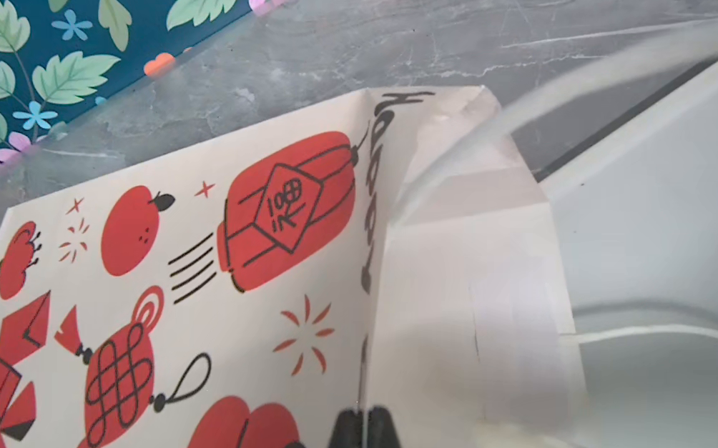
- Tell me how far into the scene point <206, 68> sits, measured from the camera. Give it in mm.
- approx. 424mm
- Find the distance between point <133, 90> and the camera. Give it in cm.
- approx. 46.6cm
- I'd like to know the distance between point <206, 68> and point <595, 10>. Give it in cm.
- approx. 32.3cm
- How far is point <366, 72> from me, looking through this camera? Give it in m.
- approx. 0.368m
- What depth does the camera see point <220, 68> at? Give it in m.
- approx. 0.420m
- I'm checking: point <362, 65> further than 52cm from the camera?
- nope
